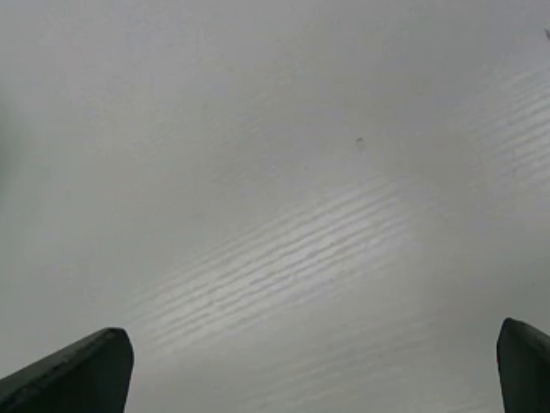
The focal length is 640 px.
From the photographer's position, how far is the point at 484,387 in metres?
0.27

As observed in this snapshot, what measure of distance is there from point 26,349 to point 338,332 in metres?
0.18

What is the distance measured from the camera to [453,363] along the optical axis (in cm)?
27.1

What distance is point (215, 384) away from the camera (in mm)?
318

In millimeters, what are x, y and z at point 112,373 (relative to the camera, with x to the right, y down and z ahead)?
(-35, 36, 139)

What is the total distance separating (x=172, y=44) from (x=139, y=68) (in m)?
0.02

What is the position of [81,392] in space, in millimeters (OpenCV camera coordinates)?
(-36, 35, 122)

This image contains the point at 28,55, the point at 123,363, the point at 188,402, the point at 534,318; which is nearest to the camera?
the point at 123,363

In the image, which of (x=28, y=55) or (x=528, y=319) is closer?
(x=528, y=319)

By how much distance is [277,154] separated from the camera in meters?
0.30

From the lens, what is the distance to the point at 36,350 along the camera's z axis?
0.36 meters

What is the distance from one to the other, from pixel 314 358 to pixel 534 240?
113 mm

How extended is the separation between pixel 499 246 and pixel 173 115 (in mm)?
170

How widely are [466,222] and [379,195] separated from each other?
41 mm

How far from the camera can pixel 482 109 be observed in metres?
0.27

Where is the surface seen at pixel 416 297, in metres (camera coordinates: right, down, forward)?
(0.063, 0.040, 0.278)

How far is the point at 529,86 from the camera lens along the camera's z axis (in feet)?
0.85

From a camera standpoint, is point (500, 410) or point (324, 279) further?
point (324, 279)

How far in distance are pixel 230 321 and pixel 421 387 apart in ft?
0.32

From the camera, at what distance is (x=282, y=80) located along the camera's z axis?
1.000ft

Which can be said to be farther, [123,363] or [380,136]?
[380,136]

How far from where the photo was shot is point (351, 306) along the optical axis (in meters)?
0.29

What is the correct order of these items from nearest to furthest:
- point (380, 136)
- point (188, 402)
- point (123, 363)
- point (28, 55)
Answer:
point (123, 363) < point (380, 136) < point (188, 402) < point (28, 55)
